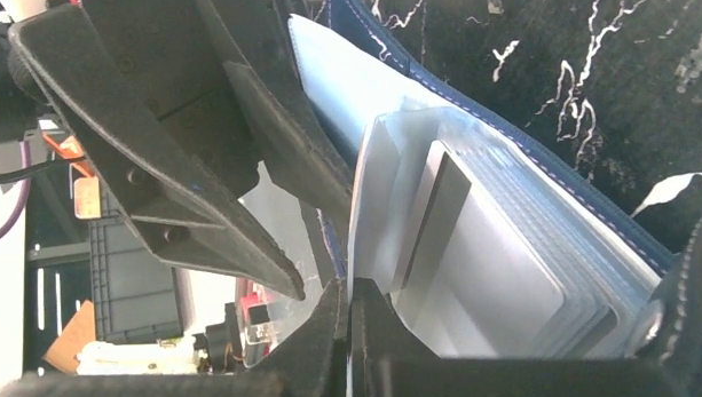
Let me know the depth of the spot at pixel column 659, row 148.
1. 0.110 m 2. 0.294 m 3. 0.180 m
1
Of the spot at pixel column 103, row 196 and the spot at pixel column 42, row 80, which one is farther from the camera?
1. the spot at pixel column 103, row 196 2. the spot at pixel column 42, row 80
1
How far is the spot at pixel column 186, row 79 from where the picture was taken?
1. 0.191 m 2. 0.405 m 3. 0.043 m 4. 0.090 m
1
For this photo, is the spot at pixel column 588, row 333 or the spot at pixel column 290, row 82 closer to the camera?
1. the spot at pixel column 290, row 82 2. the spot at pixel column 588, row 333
2
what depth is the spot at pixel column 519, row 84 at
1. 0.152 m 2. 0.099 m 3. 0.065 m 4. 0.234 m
1
